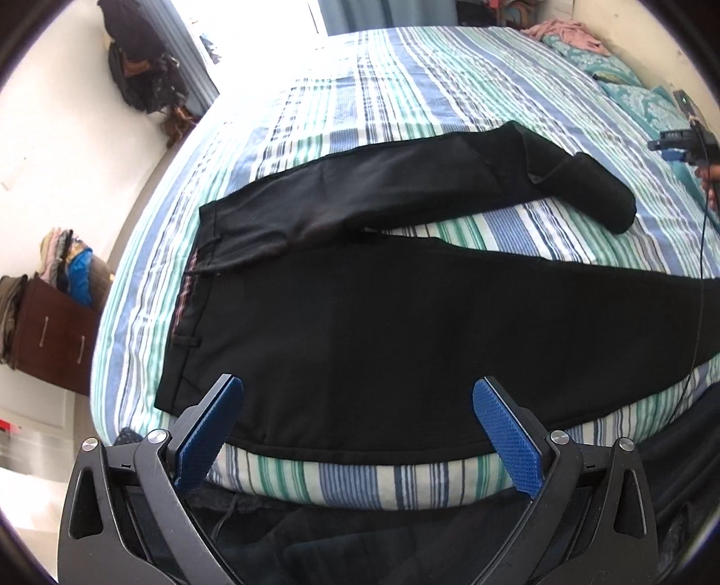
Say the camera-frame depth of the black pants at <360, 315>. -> 26.9 centimetres
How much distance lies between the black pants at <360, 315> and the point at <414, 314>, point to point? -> 5.2 centimetres
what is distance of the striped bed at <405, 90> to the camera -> 51.8 centimetres
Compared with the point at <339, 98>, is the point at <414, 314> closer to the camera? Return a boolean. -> true
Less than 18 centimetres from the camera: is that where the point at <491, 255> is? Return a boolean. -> false
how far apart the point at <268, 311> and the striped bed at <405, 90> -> 59.2 centimetres
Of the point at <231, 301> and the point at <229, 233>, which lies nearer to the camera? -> the point at <231, 301>
